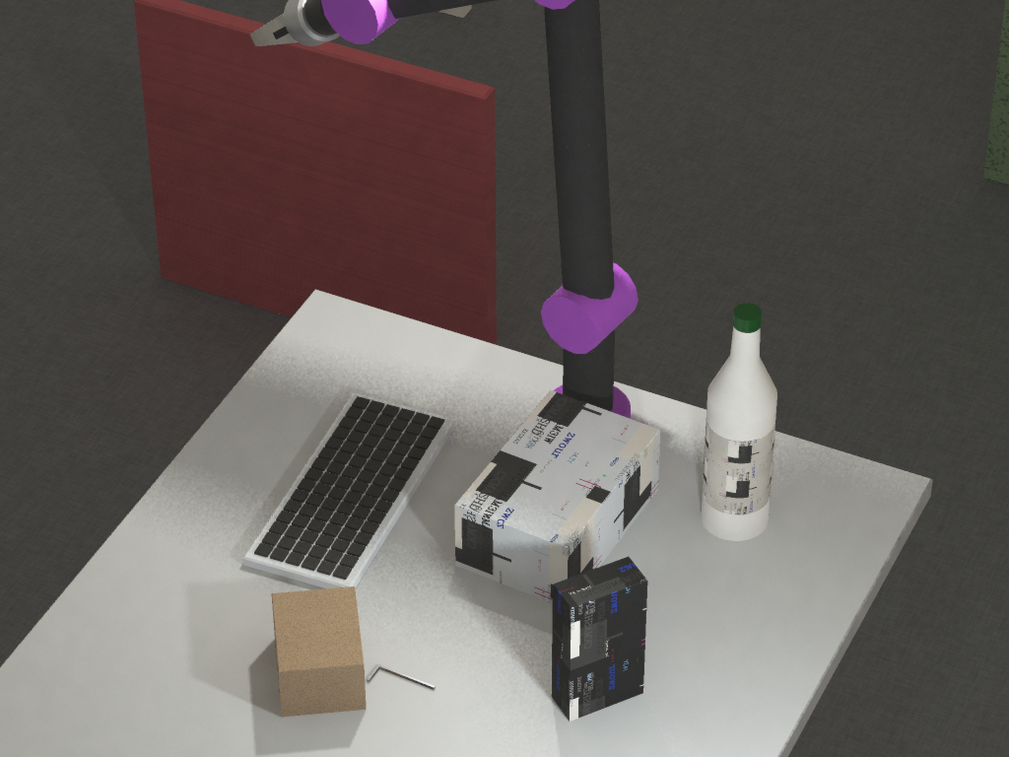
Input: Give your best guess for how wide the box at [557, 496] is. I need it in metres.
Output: 0.16
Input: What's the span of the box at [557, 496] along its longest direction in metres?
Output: 0.24
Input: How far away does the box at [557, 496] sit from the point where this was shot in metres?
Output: 3.33
